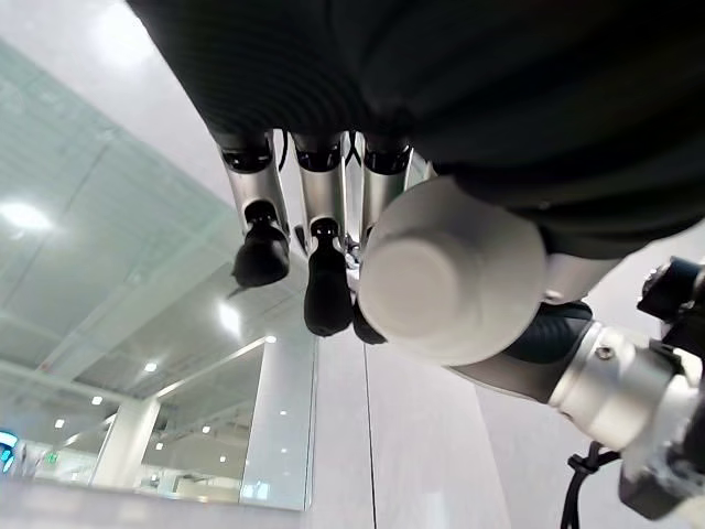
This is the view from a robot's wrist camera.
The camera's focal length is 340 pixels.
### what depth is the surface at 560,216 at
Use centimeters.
The depth of the surface at 560,216 is 6.5 centimeters.

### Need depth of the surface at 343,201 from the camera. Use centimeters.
The surface at 343,201 has a depth from the camera of 14.2 centimeters.

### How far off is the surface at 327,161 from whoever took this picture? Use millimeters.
Along the camera's viewing axis, the surface at 327,161 is 120 millimeters out.

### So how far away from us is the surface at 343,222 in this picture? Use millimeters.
The surface at 343,222 lies at roughly 147 millimeters from the camera.

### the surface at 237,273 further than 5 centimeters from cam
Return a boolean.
true

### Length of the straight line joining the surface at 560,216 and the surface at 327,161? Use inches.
A straight line from the surface at 560,216 to the surface at 327,161 would be 3.1 inches long.

